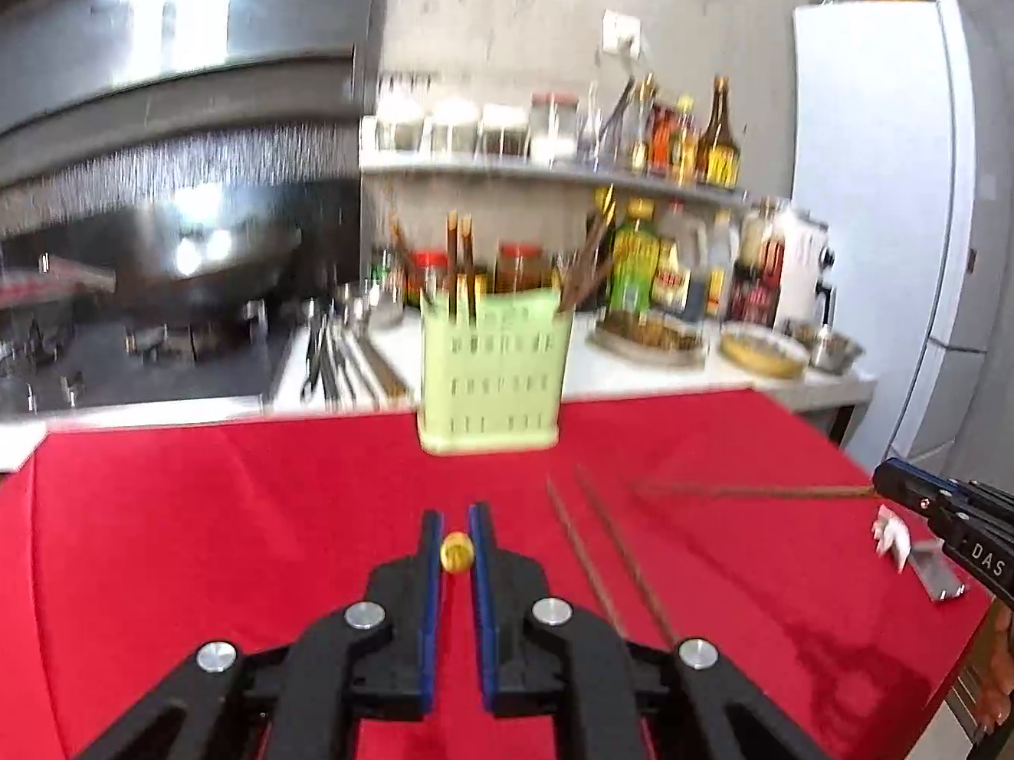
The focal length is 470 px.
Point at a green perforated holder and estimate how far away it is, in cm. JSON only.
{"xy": [491, 379], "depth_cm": 43.3}
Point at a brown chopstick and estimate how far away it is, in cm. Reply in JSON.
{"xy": [556, 500], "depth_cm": 39.0}
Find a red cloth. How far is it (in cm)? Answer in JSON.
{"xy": [126, 548], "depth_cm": 30.4}
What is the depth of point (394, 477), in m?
0.41
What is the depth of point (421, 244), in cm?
87.5
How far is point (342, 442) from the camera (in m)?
0.46
